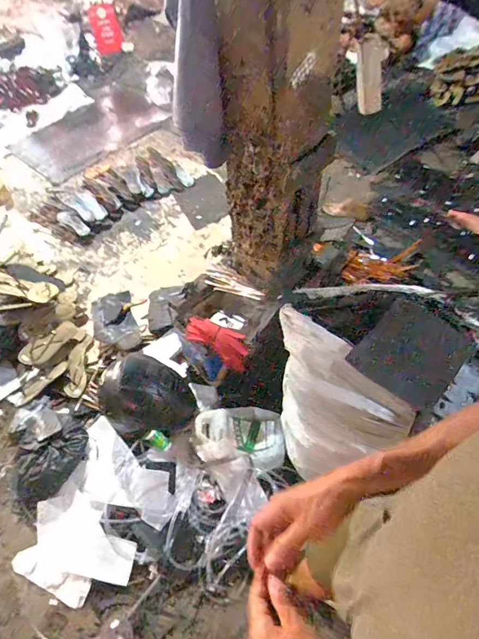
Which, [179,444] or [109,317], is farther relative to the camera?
[109,317]

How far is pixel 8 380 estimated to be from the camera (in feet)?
4.898

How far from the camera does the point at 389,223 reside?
6.753ft

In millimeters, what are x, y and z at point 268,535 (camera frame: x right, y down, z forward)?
(35, 266, 455)

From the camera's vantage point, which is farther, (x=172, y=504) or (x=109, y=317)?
(x=109, y=317)

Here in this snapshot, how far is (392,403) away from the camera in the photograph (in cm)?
86.9

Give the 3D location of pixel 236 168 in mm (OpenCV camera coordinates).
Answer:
(-10, -400, 1043)

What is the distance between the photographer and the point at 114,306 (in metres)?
1.550

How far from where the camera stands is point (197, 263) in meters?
1.879

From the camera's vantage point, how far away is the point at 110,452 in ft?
4.220

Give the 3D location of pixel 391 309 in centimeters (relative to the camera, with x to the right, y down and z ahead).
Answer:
(43.9, -2.6, 113.2)

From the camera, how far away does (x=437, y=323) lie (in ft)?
3.509

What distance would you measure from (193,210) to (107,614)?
1.811 metres

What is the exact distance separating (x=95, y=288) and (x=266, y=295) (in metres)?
0.965

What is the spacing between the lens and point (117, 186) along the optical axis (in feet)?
6.993

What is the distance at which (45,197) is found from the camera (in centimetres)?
212.4

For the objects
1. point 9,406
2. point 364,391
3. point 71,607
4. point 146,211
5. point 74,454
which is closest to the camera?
point 364,391

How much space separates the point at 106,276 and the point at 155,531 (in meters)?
1.218

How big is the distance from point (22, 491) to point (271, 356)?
967 millimetres

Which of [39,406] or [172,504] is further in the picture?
[39,406]

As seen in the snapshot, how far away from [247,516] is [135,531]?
36.5 cm

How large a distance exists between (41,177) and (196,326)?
168.2cm

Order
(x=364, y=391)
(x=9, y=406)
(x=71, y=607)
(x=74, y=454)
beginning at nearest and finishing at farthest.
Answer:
(x=364, y=391) → (x=71, y=607) → (x=74, y=454) → (x=9, y=406)
